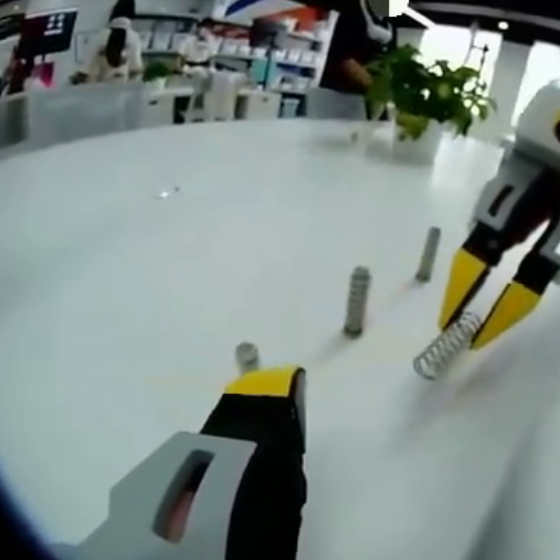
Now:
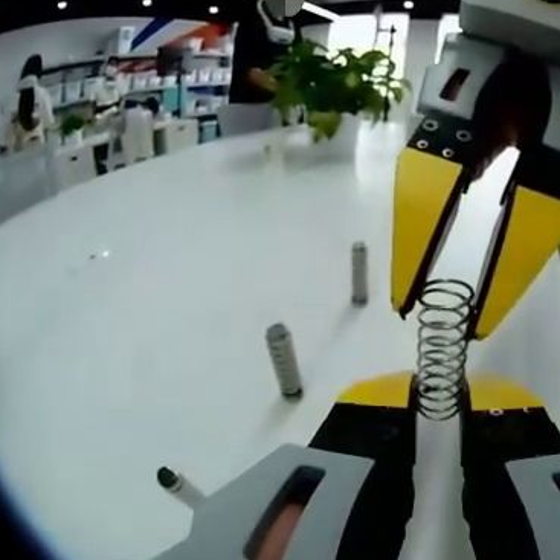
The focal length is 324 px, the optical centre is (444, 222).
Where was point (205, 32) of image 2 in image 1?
[300, 14]
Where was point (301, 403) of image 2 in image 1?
[356, 342]
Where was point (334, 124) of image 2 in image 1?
[421, 127]
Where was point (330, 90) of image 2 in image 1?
[422, 96]
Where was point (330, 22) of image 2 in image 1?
[424, 28]
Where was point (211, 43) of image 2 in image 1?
[305, 26]
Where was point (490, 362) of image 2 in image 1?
[522, 350]
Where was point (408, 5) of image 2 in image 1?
[502, 26]
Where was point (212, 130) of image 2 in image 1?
[293, 108]
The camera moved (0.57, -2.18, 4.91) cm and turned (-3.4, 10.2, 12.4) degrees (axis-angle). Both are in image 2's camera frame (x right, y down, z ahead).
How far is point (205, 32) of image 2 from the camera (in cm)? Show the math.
In image 1: (300, 14)
Lens distortion: too large to triangulate
Depth by eye: about 318.1 cm
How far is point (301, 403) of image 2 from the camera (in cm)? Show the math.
In image 1: (356, 342)
Lens distortion: too large to triangulate
Depth by eye: about 16.9 cm
